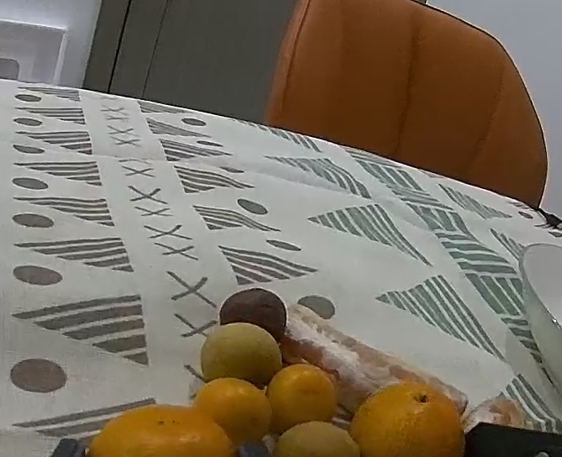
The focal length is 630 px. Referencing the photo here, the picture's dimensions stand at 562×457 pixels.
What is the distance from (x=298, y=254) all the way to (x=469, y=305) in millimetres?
108

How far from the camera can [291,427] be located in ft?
0.623

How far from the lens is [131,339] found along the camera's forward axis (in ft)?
0.722

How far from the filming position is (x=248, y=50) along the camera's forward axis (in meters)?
1.698

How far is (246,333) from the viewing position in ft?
0.713

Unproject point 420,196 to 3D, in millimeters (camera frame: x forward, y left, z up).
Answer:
(490, -110, 26)

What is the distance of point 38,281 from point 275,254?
0.404ft

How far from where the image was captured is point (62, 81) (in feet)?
5.170

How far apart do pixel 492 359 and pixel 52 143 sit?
27.6 cm

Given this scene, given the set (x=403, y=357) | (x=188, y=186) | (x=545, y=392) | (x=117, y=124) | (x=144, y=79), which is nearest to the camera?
(x=403, y=357)

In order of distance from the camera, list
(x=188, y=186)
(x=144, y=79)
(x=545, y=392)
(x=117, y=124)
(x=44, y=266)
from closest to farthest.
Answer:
(x=44, y=266) → (x=545, y=392) → (x=188, y=186) → (x=117, y=124) → (x=144, y=79)

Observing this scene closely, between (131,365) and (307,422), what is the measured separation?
65mm

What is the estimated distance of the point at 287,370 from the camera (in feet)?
0.689

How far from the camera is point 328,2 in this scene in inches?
29.16

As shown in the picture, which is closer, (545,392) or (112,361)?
(112,361)

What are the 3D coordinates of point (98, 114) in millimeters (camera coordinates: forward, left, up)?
(430, 127, 83)

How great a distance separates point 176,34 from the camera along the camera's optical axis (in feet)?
5.310

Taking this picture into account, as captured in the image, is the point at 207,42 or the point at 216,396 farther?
the point at 207,42

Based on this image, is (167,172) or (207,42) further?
(207,42)

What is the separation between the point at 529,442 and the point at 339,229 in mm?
225

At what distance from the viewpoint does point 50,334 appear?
0.677 feet

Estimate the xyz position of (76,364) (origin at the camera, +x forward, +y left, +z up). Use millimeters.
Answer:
(200, 68, -45)

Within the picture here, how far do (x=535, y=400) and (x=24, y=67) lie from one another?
154.0 cm
